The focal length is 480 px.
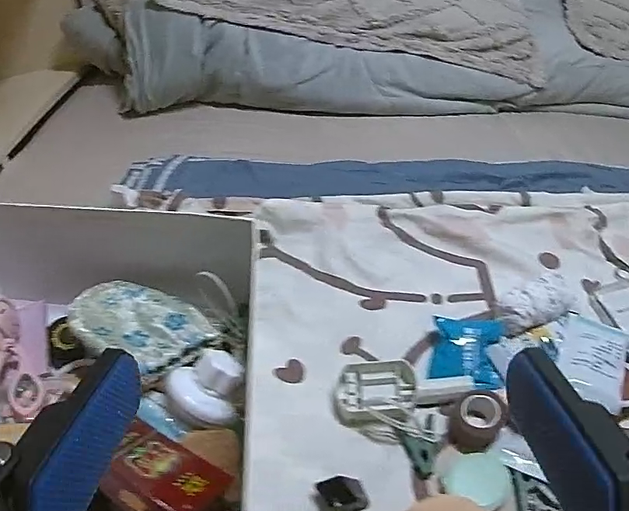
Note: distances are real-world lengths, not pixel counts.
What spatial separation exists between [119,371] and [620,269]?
0.483 meters

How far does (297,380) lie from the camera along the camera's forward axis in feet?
1.195

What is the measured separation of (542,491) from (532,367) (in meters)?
0.244

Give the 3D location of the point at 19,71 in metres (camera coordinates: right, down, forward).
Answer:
(-0.583, -0.352, 0.757)

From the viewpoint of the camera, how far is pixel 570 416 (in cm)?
8.2

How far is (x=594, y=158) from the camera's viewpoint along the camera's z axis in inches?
23.89

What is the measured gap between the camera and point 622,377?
0.317 m

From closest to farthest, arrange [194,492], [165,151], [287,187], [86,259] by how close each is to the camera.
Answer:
[194,492] < [86,259] < [287,187] < [165,151]

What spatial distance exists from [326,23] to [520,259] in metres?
0.461

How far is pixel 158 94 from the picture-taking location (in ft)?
2.137

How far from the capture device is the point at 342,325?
1.320 ft

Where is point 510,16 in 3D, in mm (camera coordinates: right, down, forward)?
(329, -395, 677)

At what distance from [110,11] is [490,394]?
756mm

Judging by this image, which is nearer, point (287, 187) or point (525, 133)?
point (287, 187)

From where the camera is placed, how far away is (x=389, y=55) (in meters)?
0.678

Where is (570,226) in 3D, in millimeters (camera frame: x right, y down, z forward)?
(273, -28, 457)

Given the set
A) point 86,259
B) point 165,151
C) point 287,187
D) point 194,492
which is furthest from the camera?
point 165,151

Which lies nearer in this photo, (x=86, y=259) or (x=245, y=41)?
(x=86, y=259)

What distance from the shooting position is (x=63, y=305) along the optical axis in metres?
0.377

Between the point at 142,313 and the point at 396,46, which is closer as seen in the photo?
the point at 142,313

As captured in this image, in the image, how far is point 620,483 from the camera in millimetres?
63

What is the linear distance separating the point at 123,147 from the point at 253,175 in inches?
8.53

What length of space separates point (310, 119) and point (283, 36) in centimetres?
13.5
